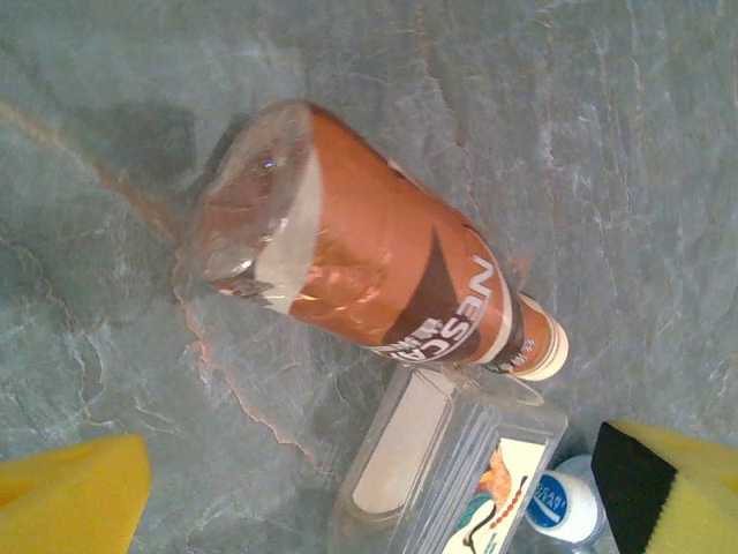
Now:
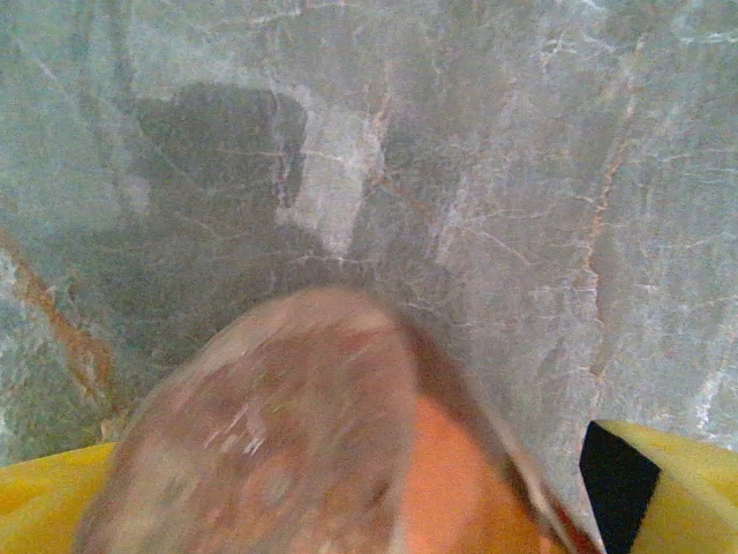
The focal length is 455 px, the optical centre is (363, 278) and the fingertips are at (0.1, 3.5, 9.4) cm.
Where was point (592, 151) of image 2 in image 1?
out of view
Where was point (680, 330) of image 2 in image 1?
[508, 100]
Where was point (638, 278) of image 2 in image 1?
[465, 74]
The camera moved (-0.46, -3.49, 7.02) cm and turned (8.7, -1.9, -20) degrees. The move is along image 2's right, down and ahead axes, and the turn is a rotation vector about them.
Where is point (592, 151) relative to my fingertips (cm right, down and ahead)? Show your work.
Same point in image 1: out of view, so can't triangulate
Depth ≈ 10.6 cm
Right of the camera = (x − centre x) × depth ÷ focal length = (592 − 363) × 10.6 ÷ 455 = 5.3 cm
Down from the camera = (y − centre y) × depth ÷ focal length = (151 − 278) × 10.6 ÷ 455 = -3.0 cm
Offset = (right, down, depth) − fingertips = (5.3, -3.0, 10.6) − (0.1, 3.5, 9.4) = (5.2, -6.5, 1.2) cm
Between the fingers? no
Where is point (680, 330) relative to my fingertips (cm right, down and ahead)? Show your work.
Same point in image 1: (508, 100)
Lens distortion: small
Without the rotation = (508, 100) rotated by (-8.7, 1.9, 20) degrees = (558, 233)
Shift in x = 558 − 680 = -122 px
Pixels from centre = 558 − 363 = 195 px
Depth = (focal length × move right − pixels from centre × move ahead) ÷ shift = (455 × (-0.46) − 195 × 7.02) ÷ (-122) = (-209.3 − 1368.9) ÷ (-122) = -1578.2 ÷ (-122) = 12.9 cm
Right of the camera = (x − centre x) × depth ÷ focal length = (680 − 363) × 12.9 ÷ 455 = 9.0 cm
Down from the camera = (y − centre y) × depth ÷ focal length = (330 − 278) × 12.9 ÷ 455 = 1.5 cm
Offset = (right, down, depth) − fingertips = (9.0, 1.5, 12.9) − (0.1, 3.5, 9.4) = (8.9, -2.0, 3.5) cm
Between the fingers? no
